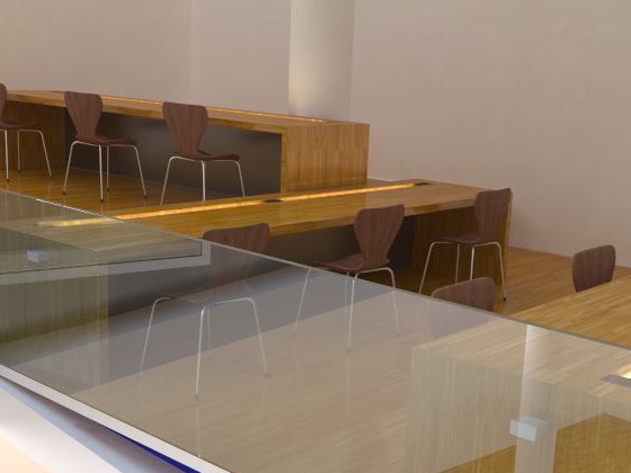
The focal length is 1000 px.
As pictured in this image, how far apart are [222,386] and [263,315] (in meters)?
0.35

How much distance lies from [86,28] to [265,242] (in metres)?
5.45

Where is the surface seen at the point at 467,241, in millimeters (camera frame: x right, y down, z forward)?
(894, 29, 5854)

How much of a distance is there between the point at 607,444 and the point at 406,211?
324cm

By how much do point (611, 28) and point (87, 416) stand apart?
4.85 metres

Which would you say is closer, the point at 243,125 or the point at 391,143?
the point at 243,125

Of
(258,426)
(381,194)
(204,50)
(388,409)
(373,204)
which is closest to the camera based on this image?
(388,409)

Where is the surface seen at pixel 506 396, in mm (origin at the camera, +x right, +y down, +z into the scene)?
(492, 414, 2529)

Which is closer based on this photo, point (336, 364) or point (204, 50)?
point (336, 364)

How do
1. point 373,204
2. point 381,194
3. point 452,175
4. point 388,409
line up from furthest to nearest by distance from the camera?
point 452,175 > point 381,194 > point 373,204 > point 388,409

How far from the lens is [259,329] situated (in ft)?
10.5

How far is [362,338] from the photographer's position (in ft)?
9.45

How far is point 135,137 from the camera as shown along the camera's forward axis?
788 centimetres

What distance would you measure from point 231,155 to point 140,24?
3811 mm

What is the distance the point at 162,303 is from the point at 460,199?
2.76 m

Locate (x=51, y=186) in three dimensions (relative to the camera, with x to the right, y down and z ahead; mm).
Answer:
(-1862, -348, 7310)

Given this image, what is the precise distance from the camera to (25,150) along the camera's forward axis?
821 cm

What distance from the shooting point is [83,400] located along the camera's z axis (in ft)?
13.2

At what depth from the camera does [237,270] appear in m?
3.26

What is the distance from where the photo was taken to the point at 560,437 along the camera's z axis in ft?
7.94

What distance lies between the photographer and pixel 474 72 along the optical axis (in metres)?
7.90

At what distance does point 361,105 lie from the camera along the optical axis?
868 cm
